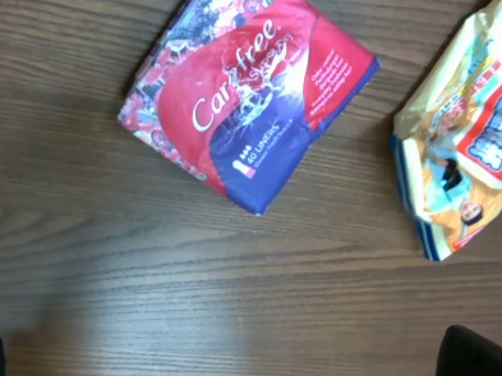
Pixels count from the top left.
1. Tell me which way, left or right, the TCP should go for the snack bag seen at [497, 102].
Compared with the jaws, the snack bag seen at [497, 102] is off to the right.
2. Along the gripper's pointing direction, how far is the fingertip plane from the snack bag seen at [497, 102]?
The fingertips would come level with the snack bag seen at [497, 102] after a forward move of 238 mm.
